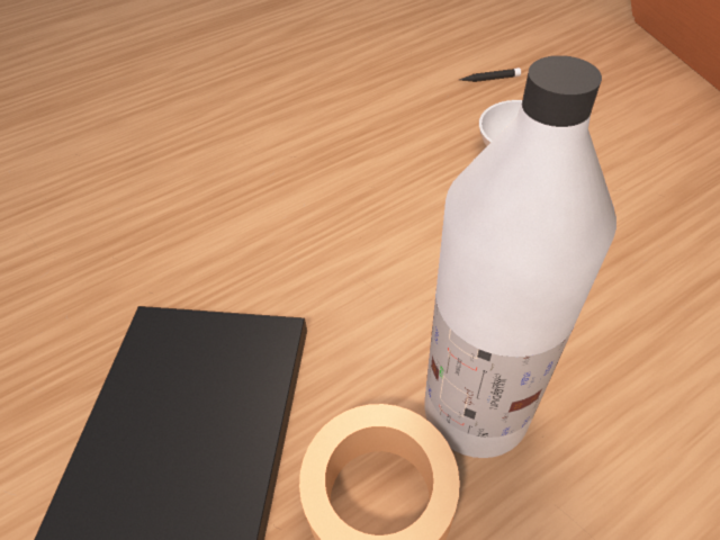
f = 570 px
<question>Pick the nearer of the marker near column 493, row 75 and the bottle near column 518, row 262.</question>
<answer>The bottle.</answer>
<question>Which sits further from the lens, point column 569, row 353 or point column 350, row 444?</question>
<answer>Point column 569, row 353.</answer>
<question>For this image, is point column 258, row 102 less than 150 centimetres away from the camera? Answer yes or no.</question>
<answer>Yes.</answer>
<question>does the camera sit more than 70 centimetres from point column 479, row 438
Answer yes or no.</question>
<answer>No.</answer>
<question>Could you estimate how far point column 272, row 403 is from the camera? No need to be exact. Don't use digits.</question>
<answer>Forty-six centimetres.</answer>
<question>What's the distance to point column 331, row 471 from the camera position? No need to be exact. Don't use digits.</question>
<answer>Forty-two centimetres.</answer>
<question>I want to know how far point column 408, row 475 is from the camera. No need to be exact. Don't use digits.</question>
<answer>Forty-four centimetres.</answer>
